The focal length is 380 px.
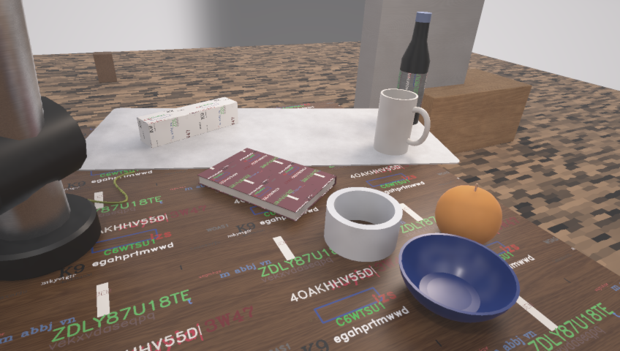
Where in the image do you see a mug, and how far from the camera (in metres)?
[398, 122], 0.677 metres

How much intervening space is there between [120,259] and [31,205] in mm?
105

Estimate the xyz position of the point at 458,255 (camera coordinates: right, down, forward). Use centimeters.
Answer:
(17.3, 9.3, 44.0)

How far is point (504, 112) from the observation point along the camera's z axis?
2449 millimetres

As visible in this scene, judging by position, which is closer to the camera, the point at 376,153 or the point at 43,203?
the point at 43,203

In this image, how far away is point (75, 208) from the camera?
18.07 inches

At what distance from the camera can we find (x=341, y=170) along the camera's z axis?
654 mm

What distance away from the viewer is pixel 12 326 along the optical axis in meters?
0.352

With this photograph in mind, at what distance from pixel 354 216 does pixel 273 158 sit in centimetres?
19.2

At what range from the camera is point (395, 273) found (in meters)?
0.437

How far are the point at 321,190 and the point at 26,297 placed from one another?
0.368m

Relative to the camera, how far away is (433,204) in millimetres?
572

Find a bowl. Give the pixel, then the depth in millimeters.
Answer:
[458, 277], 431 millimeters

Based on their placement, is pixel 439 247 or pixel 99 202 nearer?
pixel 439 247

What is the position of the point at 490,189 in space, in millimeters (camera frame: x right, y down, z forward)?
(974, 77, 2036)

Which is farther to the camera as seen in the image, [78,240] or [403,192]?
[403,192]

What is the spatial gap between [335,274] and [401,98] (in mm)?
413

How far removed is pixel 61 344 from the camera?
33.9cm

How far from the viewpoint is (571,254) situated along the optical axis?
0.484 metres

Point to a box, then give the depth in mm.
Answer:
(186, 121), 718 mm
